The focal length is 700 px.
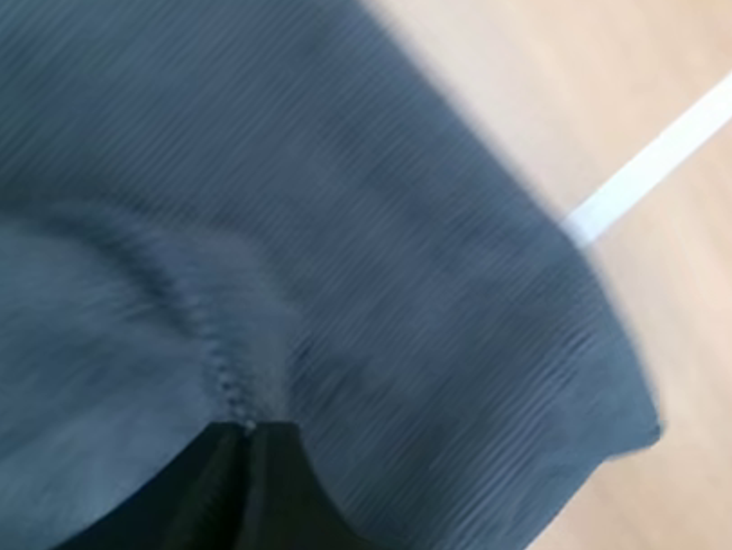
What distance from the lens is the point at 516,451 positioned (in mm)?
190

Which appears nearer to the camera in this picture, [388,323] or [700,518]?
[388,323]

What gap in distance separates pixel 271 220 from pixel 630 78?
4.67 inches

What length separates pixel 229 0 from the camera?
6.99 inches

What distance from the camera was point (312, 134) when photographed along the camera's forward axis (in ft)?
0.614

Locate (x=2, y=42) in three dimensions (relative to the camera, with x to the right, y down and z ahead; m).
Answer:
(-0.088, -0.056, 0.163)

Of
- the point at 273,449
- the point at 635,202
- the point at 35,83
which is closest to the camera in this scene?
the point at 273,449

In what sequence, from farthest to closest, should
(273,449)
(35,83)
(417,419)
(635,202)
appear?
(635,202) → (417,419) → (35,83) → (273,449)

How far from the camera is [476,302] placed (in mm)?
199

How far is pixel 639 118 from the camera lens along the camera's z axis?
8.60 inches

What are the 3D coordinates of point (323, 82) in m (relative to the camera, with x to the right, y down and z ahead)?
(-0.011, -0.052, 0.186)

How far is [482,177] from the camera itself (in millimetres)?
200

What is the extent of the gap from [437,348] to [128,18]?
118 mm

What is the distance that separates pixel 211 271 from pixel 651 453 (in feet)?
0.514

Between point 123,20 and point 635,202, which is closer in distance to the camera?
point 123,20

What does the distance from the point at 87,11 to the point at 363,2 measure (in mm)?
70

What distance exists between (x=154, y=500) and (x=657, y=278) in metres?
0.185

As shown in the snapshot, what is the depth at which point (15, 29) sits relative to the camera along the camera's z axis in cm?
16.4

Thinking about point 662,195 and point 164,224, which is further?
point 662,195

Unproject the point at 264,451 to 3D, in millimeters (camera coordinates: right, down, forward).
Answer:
(-16, 27, 107)

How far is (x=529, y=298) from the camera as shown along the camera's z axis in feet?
0.657

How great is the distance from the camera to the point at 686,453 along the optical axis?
23.8cm

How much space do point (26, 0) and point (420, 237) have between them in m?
0.117
